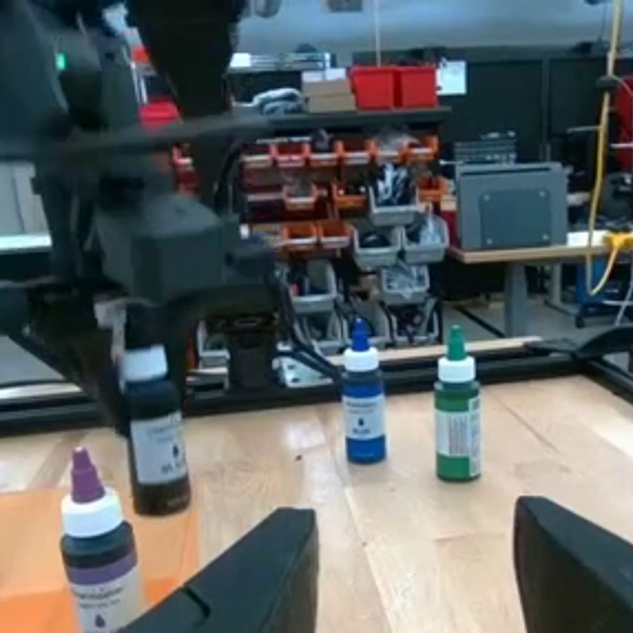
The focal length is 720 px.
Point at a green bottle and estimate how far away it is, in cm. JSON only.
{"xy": [457, 408], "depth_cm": 53.0}
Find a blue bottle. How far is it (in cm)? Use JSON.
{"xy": [361, 399], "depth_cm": 57.6}
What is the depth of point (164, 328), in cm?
38.7
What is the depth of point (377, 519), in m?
0.50
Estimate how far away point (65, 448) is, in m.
0.67
